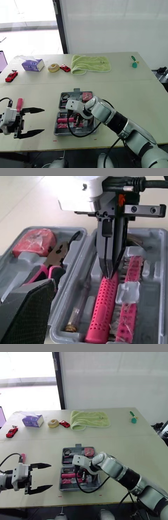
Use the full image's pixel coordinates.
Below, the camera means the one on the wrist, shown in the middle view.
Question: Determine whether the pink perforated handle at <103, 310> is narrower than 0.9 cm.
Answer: no

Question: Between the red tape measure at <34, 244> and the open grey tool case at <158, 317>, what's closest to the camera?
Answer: the open grey tool case

